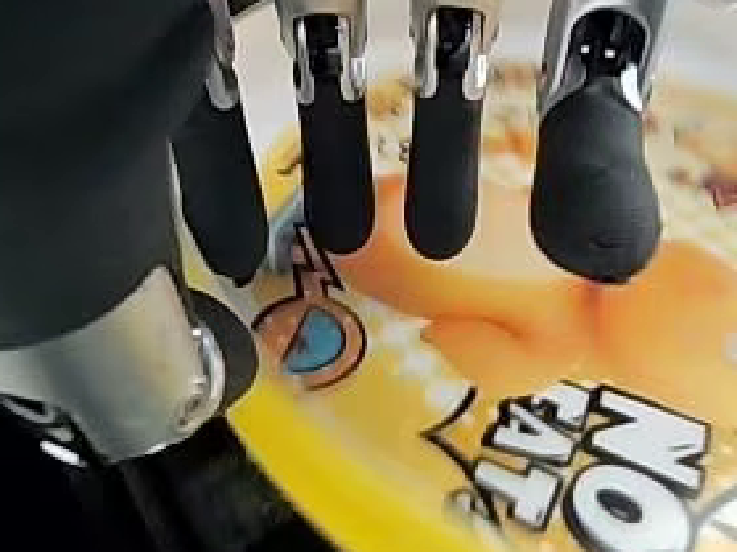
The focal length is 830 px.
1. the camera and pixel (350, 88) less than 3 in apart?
no
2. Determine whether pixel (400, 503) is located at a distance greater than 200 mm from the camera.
no
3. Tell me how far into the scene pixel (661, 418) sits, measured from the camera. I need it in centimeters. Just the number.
15.9
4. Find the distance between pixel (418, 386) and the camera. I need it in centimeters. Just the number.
15.4
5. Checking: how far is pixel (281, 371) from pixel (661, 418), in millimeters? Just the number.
72
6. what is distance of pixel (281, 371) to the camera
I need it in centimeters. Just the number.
15.0
